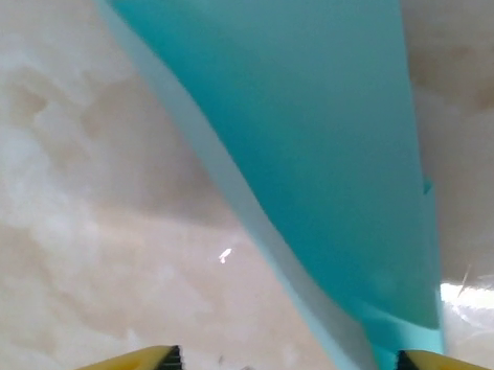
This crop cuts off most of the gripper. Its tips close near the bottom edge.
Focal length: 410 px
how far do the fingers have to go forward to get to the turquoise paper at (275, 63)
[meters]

Roughly 0.037m.

